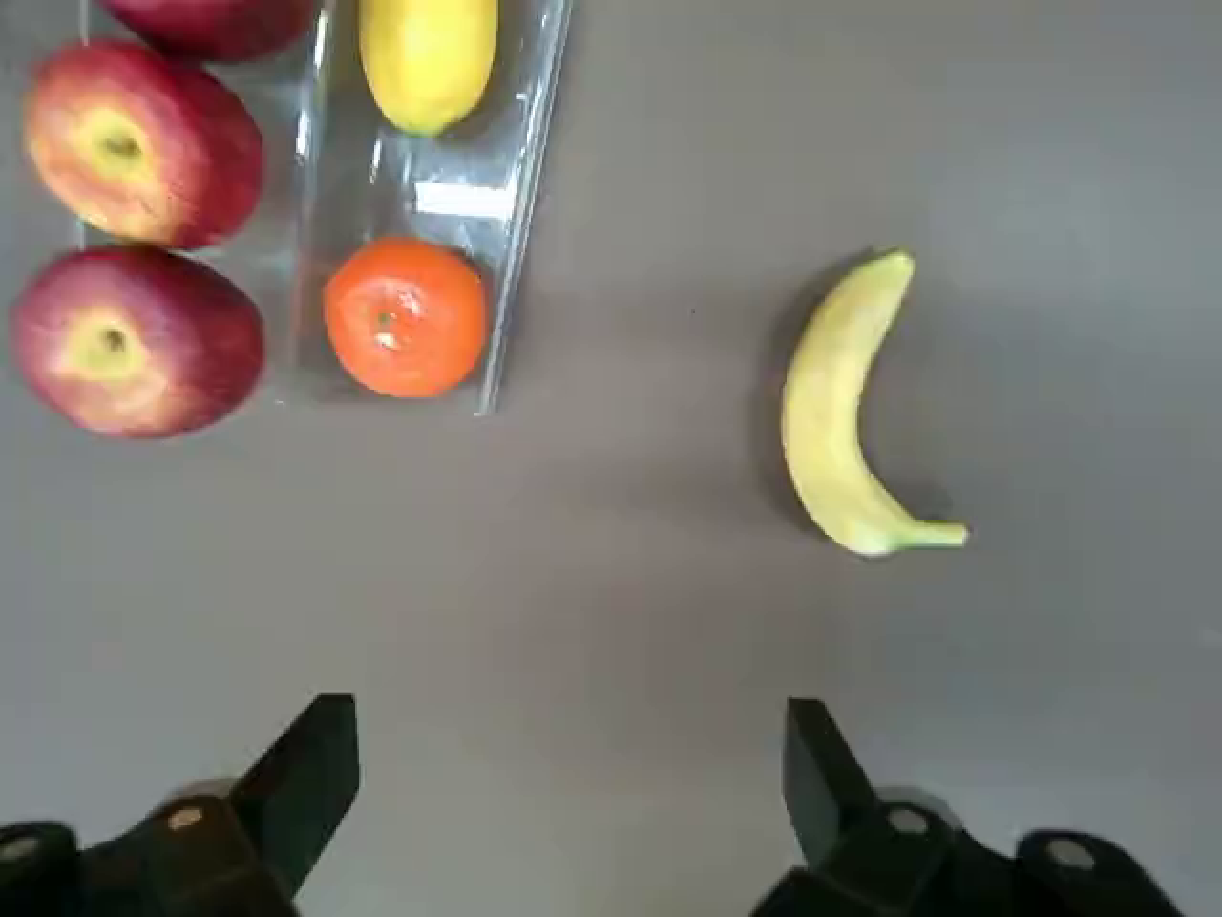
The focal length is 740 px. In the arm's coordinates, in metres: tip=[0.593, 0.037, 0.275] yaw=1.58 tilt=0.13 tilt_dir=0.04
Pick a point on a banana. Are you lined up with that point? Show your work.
Banana: pixel (850, 409)
Spot straight below the gripper: (605, 431)
Error right in the image ≈ 0.132 m
Error up in the image ≈ 0.016 m
Image right, in the arm's axes = (cos(yaw), sin(yaw)) = (cos(1.58), sin(1.58)) = (-0.009, 1.000)
Image up, in the arm's axes = (-sin(yaw), cos(yaw)) = (-1.000, -0.009)
Move = error right · image right + error up · image up = 0.132 · (-0.009, 1.000) + 0.016 · (-1.000, -0.009) = (-0.017, 0.132) m
Goal = tip + move = (0.593, 0.037) + (-0.017, 0.132) = (0.576, 0.169) m
Length of the move = √((-0.017)² + 0.132²) = 0.133 m
Lined up (within 0.02 m)? 0.133 ≥ 0.02, so no
